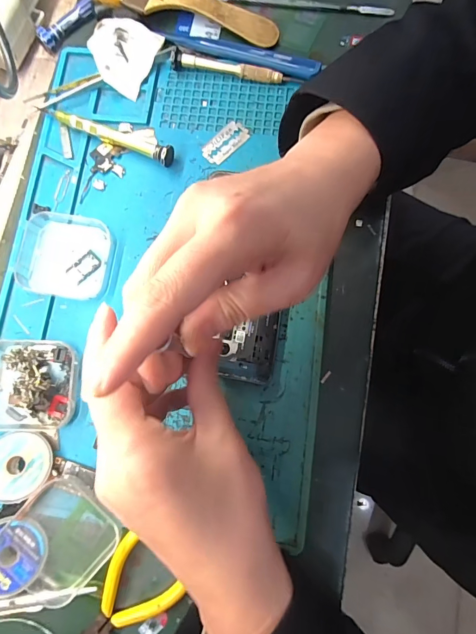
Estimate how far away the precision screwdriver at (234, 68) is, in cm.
31.0
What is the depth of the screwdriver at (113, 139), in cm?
30.2
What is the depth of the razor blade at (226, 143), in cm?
30.3
